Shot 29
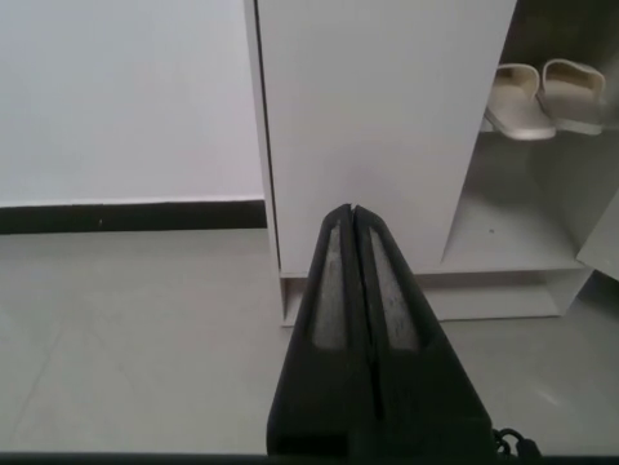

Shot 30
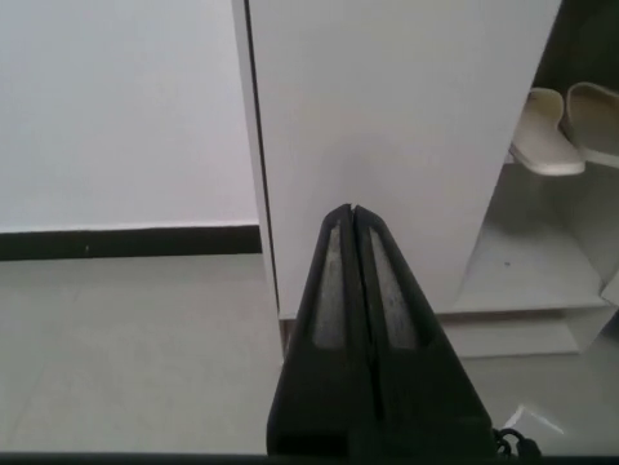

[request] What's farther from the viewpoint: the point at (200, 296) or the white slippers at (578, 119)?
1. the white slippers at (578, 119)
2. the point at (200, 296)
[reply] 2
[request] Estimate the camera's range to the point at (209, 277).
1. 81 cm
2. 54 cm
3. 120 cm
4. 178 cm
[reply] 1
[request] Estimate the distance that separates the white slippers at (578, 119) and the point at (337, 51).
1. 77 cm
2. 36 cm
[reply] 2
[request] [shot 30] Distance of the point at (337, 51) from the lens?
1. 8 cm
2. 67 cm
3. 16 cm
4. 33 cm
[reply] 4
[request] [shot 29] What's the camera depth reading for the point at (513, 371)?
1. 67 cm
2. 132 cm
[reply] 1
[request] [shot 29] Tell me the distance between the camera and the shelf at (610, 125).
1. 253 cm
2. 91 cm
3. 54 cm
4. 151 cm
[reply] 3
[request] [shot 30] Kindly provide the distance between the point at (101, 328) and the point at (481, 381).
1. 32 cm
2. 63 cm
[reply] 2
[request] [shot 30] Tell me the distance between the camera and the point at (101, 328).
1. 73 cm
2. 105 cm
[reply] 1
